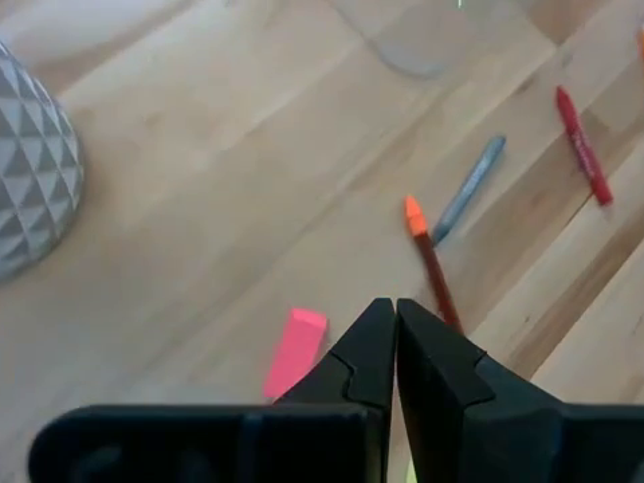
In the camera view, which horizontal direction from the pink eraser near 294,352 is the gripper in?
right
which way does the orange-tipped pencil near 432,262 move in the image to get to the pink eraser near 294,352, up or down?
down
From the camera's view, to reach the orange-tipped pencil near 432,262, which way must the pink eraser near 294,352 travel horizontally?
right
